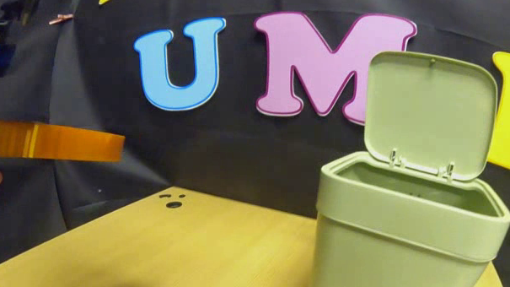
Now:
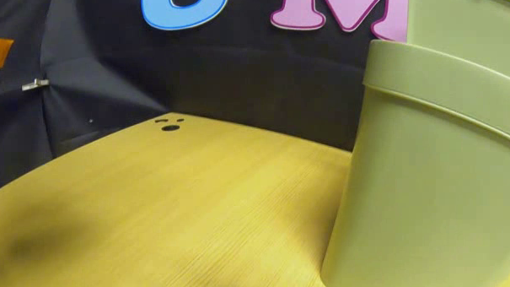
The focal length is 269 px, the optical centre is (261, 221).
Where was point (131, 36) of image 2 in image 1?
[133, 109]
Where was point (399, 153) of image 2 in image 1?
[340, 255]
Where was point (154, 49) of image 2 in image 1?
[155, 125]
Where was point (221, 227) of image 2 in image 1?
out of view
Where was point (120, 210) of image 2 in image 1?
[140, 283]
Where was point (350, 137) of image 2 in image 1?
hidden
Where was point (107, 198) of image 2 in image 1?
[127, 272]
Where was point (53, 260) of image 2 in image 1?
out of view
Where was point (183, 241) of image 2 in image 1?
out of view
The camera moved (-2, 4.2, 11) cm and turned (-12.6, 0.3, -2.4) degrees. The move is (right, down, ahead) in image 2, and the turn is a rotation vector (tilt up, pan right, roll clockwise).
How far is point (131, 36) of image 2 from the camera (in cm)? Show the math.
Same point in image 1: (133, 109)
Lens distortion: too large to triangulate
Estimated depth ≈ 53.9 cm
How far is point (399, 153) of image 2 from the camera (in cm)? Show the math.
Same point in image 1: (340, 255)
Lens distortion: too large to triangulate
Estimated depth ≈ 18.0 cm
